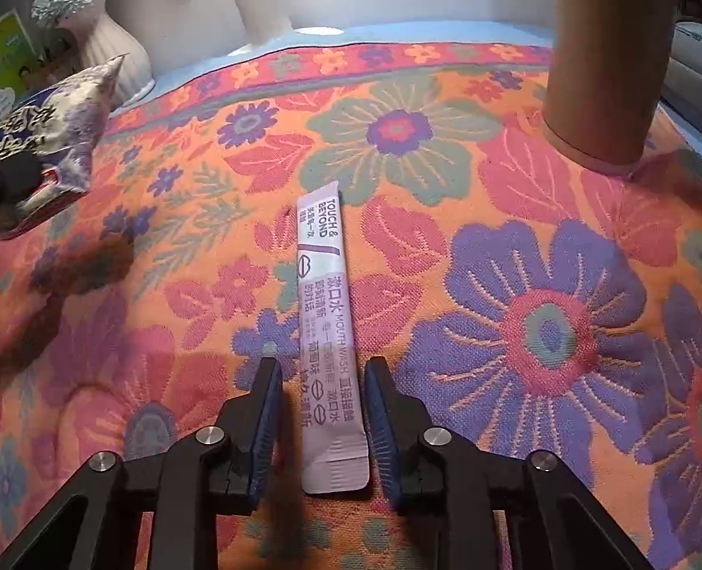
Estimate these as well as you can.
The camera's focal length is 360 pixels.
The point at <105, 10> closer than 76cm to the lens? Yes.
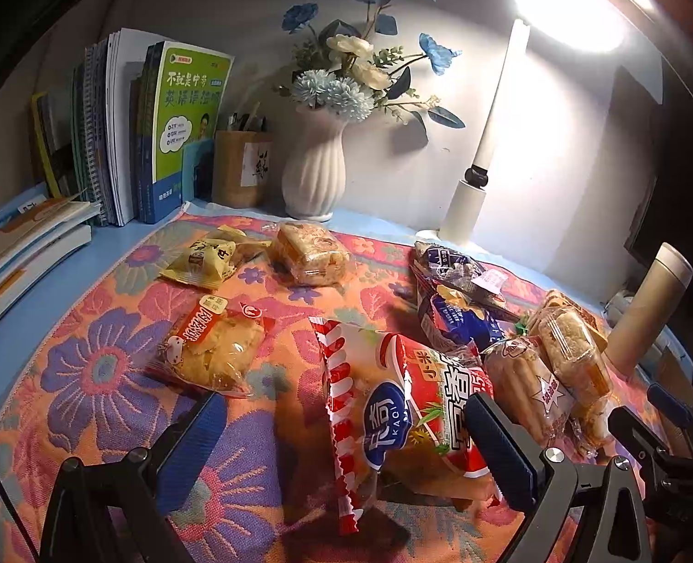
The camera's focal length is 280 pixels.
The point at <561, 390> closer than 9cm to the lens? No.
